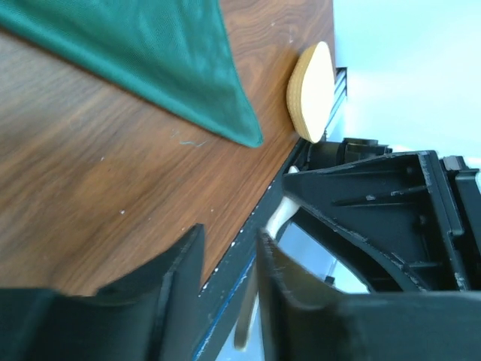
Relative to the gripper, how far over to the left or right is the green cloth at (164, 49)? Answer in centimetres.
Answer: left by 5.8
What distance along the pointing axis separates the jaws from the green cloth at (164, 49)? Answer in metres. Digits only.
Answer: 0.163
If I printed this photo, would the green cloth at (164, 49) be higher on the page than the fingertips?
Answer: yes
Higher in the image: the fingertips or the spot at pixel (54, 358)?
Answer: the fingertips
